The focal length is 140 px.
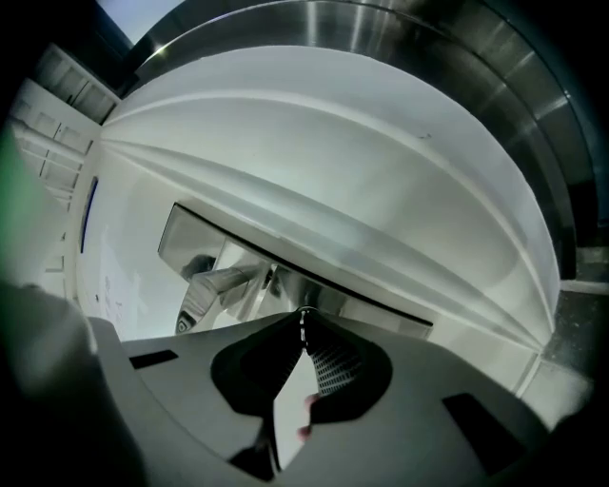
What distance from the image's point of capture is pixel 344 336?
6.8cm

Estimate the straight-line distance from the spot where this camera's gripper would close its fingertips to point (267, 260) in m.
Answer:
0.047

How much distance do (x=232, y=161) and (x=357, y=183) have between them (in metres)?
0.097

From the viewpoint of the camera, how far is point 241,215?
0.101 metres

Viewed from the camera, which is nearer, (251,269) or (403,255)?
(403,255)

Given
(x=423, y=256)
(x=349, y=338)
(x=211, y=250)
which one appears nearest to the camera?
(x=349, y=338)

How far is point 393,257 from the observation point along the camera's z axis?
9.5 centimetres

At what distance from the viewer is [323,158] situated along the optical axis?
0.288 feet

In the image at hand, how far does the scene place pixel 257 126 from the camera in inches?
3.56

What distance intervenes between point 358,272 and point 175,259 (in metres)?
0.185

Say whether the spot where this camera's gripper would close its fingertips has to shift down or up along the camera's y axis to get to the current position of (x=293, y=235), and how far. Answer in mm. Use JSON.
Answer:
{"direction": "up", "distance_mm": 58}

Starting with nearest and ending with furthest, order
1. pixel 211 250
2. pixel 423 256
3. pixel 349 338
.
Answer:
pixel 349 338, pixel 423 256, pixel 211 250

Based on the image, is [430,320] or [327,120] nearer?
[327,120]

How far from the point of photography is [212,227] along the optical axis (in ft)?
0.412

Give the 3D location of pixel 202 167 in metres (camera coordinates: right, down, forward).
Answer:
(-0.093, -0.067, 0.103)

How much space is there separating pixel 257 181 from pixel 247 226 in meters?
0.045

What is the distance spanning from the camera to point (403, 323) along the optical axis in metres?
0.108

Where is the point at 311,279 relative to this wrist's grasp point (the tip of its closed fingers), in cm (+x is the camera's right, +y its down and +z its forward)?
(1.1, -2.3, 0.8)

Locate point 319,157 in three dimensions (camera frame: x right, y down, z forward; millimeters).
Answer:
(8, -57, 88)

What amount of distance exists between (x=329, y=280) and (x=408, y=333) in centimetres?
9.6

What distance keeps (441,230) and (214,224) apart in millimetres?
196

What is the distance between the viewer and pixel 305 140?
0.087m

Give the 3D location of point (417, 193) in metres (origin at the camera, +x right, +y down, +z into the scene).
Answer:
(0.075, -0.034, 0.082)

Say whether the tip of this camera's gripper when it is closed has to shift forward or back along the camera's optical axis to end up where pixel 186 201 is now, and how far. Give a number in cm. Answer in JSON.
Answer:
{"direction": "forward", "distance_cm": 2.4}

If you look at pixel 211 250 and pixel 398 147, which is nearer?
pixel 398 147

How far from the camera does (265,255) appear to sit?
0.120m

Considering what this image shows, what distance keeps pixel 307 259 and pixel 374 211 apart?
0.063 meters
